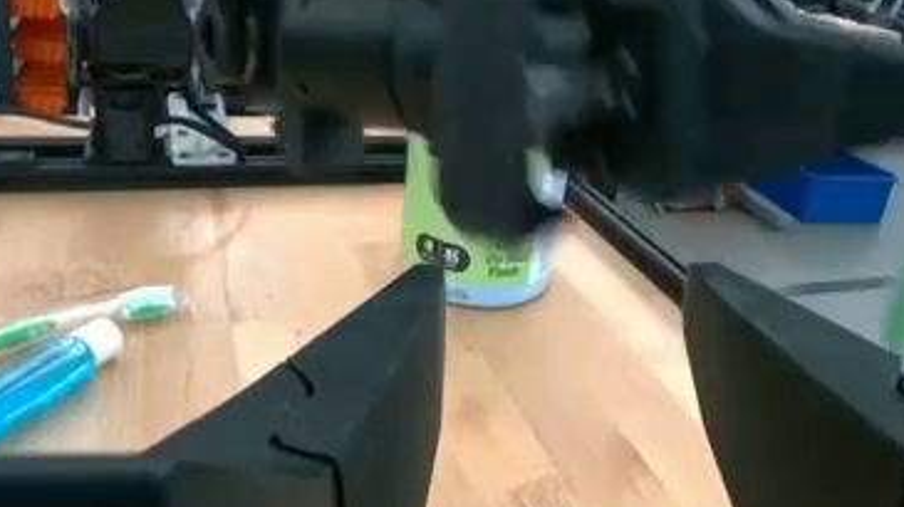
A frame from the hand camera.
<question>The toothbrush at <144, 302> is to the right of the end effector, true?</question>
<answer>nope</answer>
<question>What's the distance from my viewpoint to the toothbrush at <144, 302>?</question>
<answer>46.5 cm</answer>
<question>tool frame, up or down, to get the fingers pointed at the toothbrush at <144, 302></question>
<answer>down</answer>
